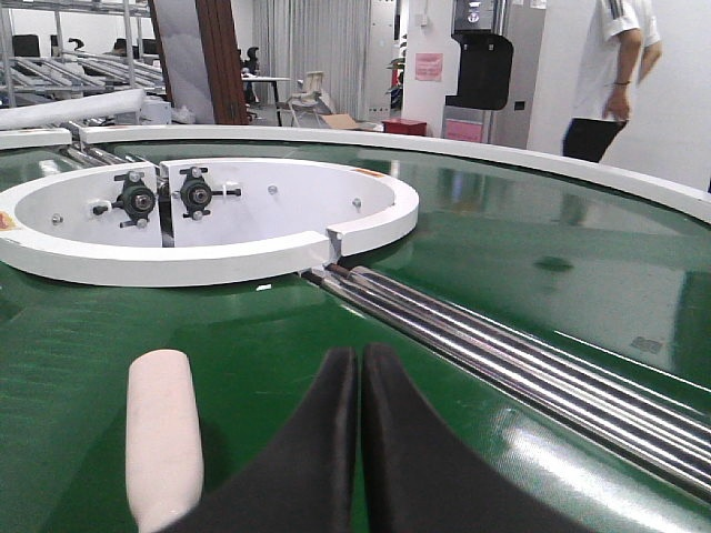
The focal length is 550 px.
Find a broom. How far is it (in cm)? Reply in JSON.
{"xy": [163, 433], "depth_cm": 29.5}
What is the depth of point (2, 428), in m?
0.380
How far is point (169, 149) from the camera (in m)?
1.441
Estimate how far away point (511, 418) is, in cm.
41.1
